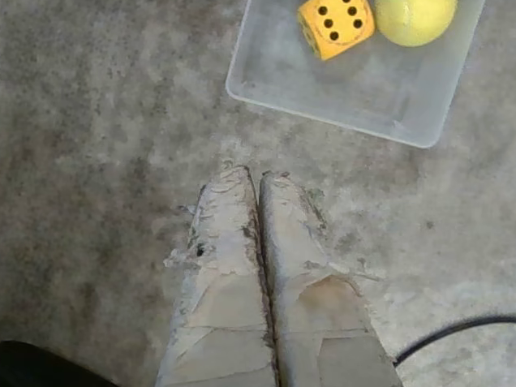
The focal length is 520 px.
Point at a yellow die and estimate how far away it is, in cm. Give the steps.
Pixel: (336, 19)
Edge pixels: (304, 35), (368, 3)
Size in the image = sqrt((368 - 304)^2 + (35 - 3)^2) = 72 px
Physical size: about 5.7 cm
Distance = focal length * physical size / size in the image = 520 * 5.7 / 72 = 41.2 cm
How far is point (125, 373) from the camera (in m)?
0.579
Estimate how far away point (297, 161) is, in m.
0.513
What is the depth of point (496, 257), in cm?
52.5
